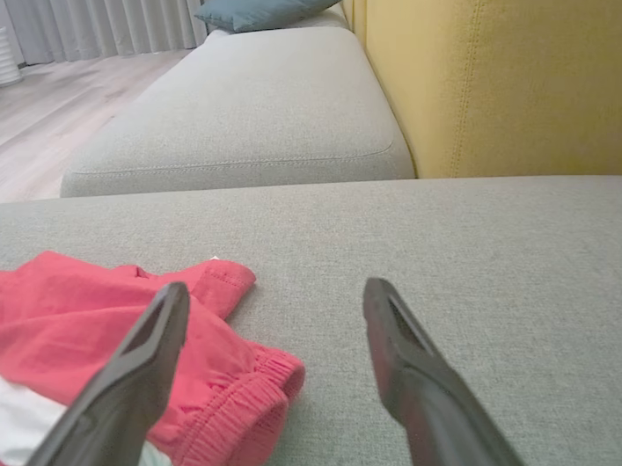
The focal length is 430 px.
**Question:** Where along the depth axis is pixel 501,263, counting from the camera, in inches? A rough figure will do. Say it as you would aloud.
**Answer:** Thirteen inches

**Question:** Range to pixel 328,54, in inches? A rough figure will do. Say it as you would aloud.
**Answer:** Forty-three inches

**Question:** how far away is pixel 596,121 from pixel 395,70
Report lengths in inches. A rough figure will do. Say it as you would aloud.
**Answer:** Sixteen inches

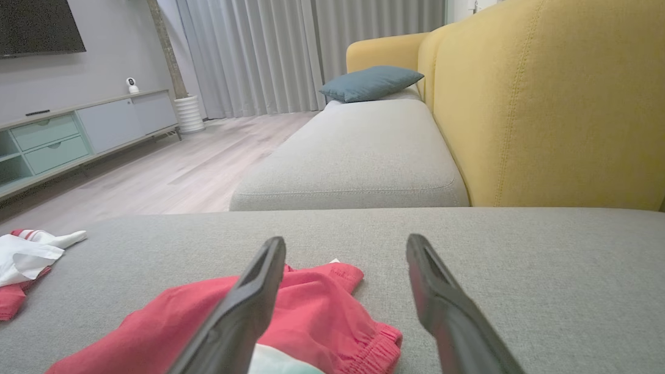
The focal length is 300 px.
**Question:** Where along the depth axis is pixel 221,86, counting from the camera, in inches? A rough figure will do. Say it as you would aloud.
**Answer:** One hundred sixty inches

**Question:** Range to pixel 588,96, in inches? A rough figure will do. Say it as you would aloud.
**Answer:** Eighteen inches

**Question:** how far away is pixel 122,11 from pixel 221,86
Report lengths in inches. A rough figure will do. Say it as you would aloud.
**Answer:** Forty-nine inches

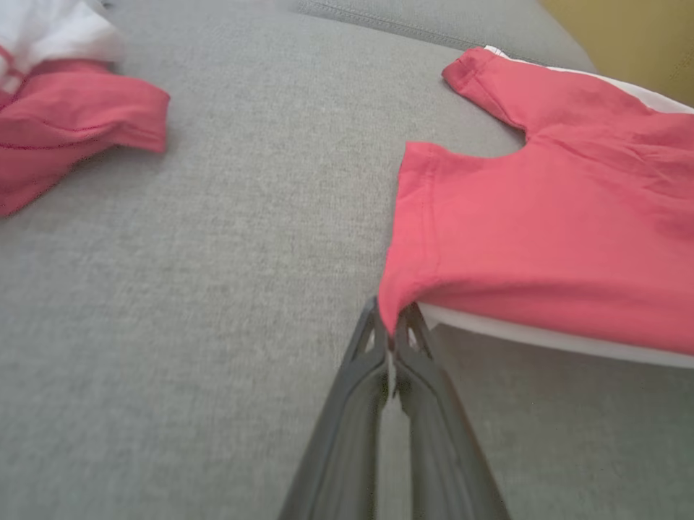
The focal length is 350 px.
**Question:** Where along the depth axis is pixel 570,170, counting from the camera, in inches? A rough figure will do. Say it as you would aloud.
**Answer:** Eight inches

**Question:** Range to pixel 255,168, in inches? A rough figure will do. Say it as you would aloud.
**Answer:** Seven inches

**Question:** how far away is pixel 97,337 from pixel 15,502
Report lengths in inches. A rough figure will do. Say it as you would aloud.
**Answer:** Two inches

